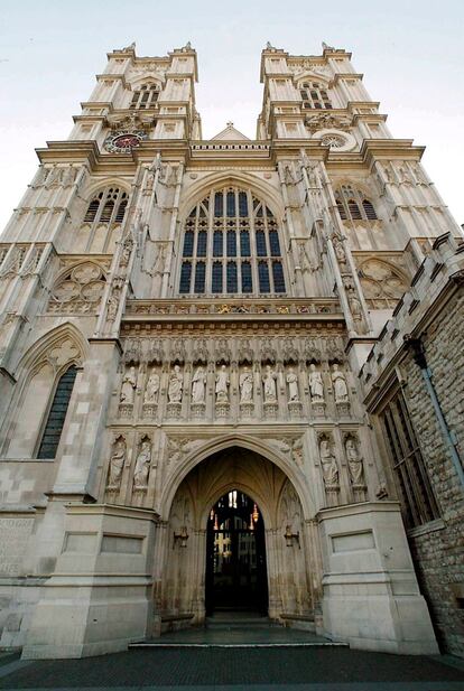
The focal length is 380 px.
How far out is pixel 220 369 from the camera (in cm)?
1148

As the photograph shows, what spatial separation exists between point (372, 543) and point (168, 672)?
4302 millimetres

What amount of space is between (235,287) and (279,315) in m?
5.33

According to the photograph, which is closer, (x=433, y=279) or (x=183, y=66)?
(x=433, y=279)

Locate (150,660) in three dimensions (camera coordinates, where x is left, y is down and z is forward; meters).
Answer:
(1.36, 5.28, 6.35)

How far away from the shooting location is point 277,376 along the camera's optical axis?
1127 centimetres

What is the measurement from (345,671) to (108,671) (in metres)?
3.51

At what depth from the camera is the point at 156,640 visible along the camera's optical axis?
7707 mm

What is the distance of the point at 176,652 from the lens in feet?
22.5

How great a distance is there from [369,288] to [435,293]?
9.51 m

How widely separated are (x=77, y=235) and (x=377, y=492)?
17.2 metres

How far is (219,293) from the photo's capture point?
16.2 meters

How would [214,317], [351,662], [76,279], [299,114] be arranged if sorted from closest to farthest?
[351,662] < [214,317] < [76,279] < [299,114]

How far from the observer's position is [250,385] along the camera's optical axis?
1112 cm

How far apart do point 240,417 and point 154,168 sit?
614 inches

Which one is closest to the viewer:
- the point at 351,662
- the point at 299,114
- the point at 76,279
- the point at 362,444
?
the point at 351,662

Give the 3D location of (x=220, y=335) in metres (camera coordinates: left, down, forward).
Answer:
(0.38, -0.32, 12.12)

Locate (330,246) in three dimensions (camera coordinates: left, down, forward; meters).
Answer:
(-3.78, -3.80, 14.59)

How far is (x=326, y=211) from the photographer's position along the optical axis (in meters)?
16.5

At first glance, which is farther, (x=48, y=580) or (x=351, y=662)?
(x=48, y=580)

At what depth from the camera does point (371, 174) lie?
21797mm

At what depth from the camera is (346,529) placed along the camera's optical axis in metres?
7.93

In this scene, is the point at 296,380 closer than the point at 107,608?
No
